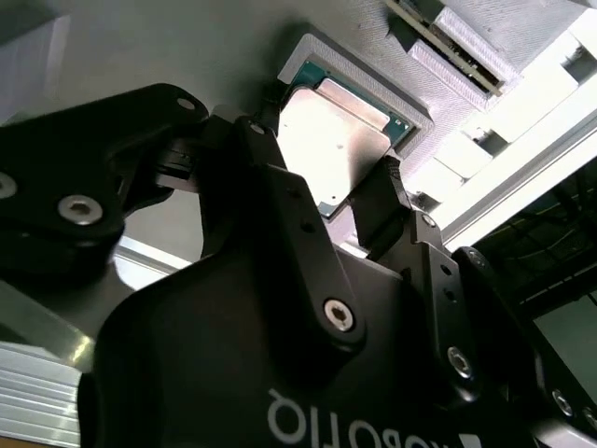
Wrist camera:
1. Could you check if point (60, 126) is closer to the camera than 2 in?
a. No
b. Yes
a.
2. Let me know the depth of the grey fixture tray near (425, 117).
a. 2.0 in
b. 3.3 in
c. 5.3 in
c.
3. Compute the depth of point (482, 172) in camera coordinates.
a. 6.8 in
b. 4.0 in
a.
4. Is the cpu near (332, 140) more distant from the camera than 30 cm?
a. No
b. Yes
a.
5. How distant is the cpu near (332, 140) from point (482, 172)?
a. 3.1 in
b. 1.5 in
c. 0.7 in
a.
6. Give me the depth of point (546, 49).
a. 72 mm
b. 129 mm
b.
